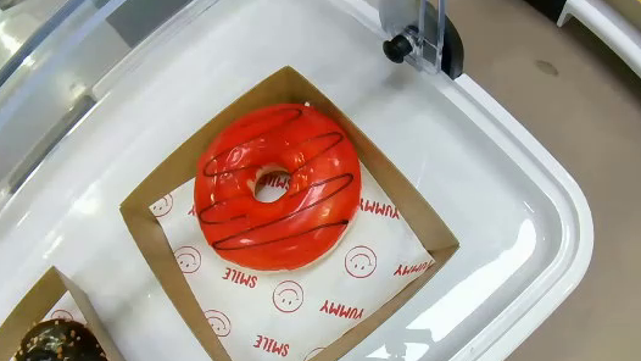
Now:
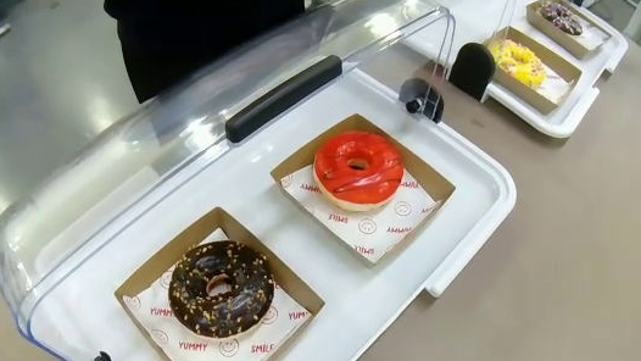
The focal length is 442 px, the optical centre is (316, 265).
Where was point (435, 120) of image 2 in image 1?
[448, 72]
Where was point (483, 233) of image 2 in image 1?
[499, 344]
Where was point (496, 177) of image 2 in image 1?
[557, 202]
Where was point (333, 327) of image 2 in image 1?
out of view
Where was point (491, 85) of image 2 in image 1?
out of view
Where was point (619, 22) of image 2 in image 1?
out of view
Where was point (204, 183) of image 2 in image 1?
[68, 203]
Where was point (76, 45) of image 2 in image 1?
out of view
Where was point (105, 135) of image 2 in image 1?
out of view
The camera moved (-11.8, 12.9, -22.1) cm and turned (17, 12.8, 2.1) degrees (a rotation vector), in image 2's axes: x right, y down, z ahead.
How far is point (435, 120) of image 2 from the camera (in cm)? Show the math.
Match in image 1: (448, 72)
Lens distortion: too large to triangulate
Depth by eye: about 47.3 cm
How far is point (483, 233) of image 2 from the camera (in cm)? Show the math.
Match in image 1: (499, 344)
Lens distortion: too large to triangulate
Depth by eye: about 41.9 cm
